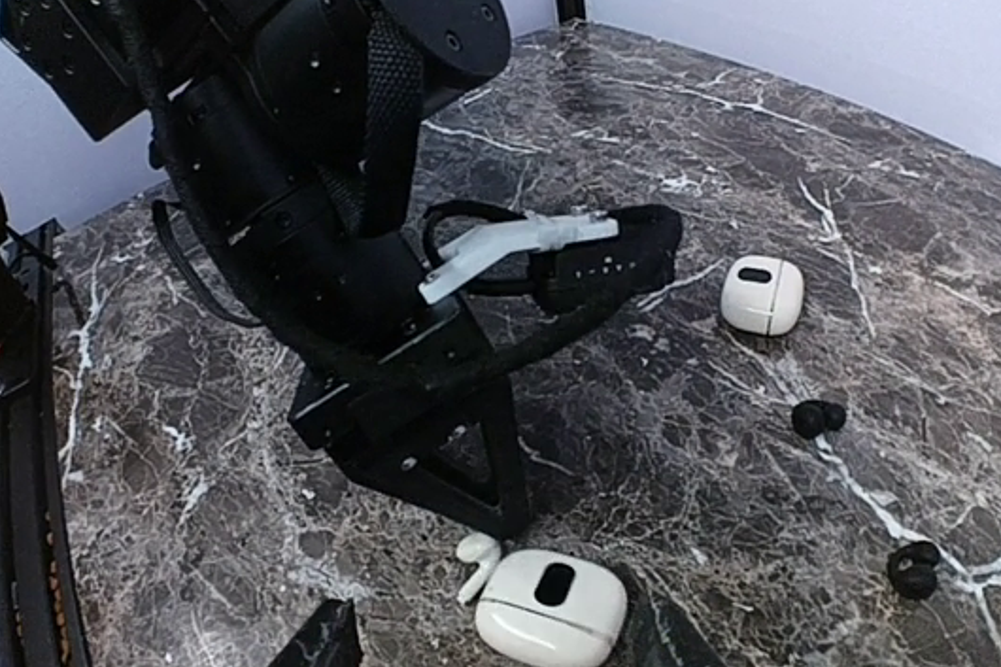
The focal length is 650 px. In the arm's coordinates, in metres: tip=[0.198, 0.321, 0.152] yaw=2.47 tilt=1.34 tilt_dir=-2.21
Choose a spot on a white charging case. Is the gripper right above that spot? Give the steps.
White charging case: at (550, 611)
Going straight down, the gripper lands: below the picture
Gap right in the picture ~ 0.006 m
Gap up in the picture ~ 0.056 m
Picture right, in the arm's axes = (cos(yaw), sin(yaw)) = (cos(2.47), sin(2.47)) = (-0.783, 0.622)
Picture up, in the arm's axes = (-sin(yaw), cos(yaw)) = (-0.622, -0.783)
Move = gap right * picture right + gap up * picture up = 0.006 * (-0.783, 0.622) + 0.056 * (-0.622, -0.783) = (-0.040, -0.040) m
Target = tip + move = (0.198, 0.321) + (-0.040, -0.040) = (0.158, 0.281) m
Distance to move = sqrt((-0.040)**2 + (-0.040)**2) = 0.057 m
Lined up (within 0.02 m)? 0.057 >= 0.02, so no
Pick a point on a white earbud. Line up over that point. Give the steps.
White earbud: at (478, 550)
Going straight down, the gripper lands: below the picture
Gap right in the picture ~ -0.024 m
Gap up in the picture ~ 0.091 m
Picture right, in the arm's axes = (cos(yaw), sin(yaw)) = (cos(2.47), sin(2.47)) = (-0.783, 0.622)
Picture up, in the arm's axes = (-sin(yaw), cos(yaw)) = (-0.622, -0.783)
Move = gap right * picture right + gap up * picture up = -0.024 * (-0.783, 0.622) + 0.091 * (-0.622, -0.783) = (-0.038, -0.086) m
Target = tip + move = (0.198, 0.321) + (-0.038, -0.086) = (0.160, 0.235) m
Distance to move = sqrt((-0.038)**2 + (-0.086)**2) = 0.094 m
Lined up to begin with (within 0.02 m)? 0.094 >= 0.02, so no
